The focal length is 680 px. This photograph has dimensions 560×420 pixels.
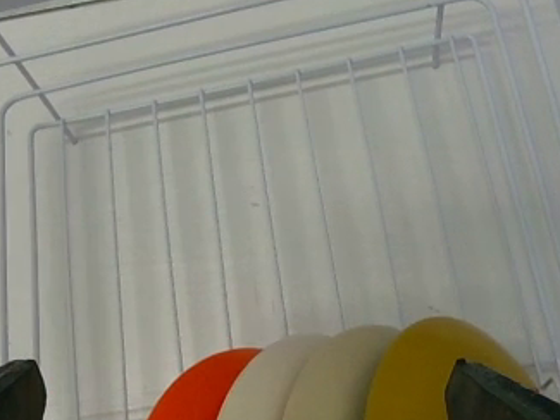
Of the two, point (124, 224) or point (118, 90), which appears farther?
point (118, 90)

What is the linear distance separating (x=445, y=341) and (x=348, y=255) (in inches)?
4.76

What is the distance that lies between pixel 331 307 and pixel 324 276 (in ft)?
0.061

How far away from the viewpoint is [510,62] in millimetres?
418

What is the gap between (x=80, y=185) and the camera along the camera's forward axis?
43.1 centimetres

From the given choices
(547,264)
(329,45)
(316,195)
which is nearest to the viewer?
(547,264)

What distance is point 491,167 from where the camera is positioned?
40.0cm

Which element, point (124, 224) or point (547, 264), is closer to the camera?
point (547, 264)

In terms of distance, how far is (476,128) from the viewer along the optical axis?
1.345ft

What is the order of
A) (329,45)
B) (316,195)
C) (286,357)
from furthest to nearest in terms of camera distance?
(329,45) → (316,195) → (286,357)

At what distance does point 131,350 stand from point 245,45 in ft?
0.682

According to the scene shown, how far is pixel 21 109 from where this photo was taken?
0.458m

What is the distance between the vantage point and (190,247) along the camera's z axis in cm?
40.5

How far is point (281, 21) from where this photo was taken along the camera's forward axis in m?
0.455

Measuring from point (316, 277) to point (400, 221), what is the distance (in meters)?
0.058

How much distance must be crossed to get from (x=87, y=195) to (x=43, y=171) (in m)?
0.037

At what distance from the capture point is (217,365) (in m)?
0.281

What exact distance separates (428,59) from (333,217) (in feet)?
0.383

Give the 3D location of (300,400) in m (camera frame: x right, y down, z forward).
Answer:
(0.008, 0.072, 0.251)

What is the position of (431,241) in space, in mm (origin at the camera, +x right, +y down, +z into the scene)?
(85, 19, 388)

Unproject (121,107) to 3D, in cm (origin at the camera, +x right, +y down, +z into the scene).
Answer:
(-10.4, -6.6, 44.8)

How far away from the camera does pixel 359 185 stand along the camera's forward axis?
40.6cm
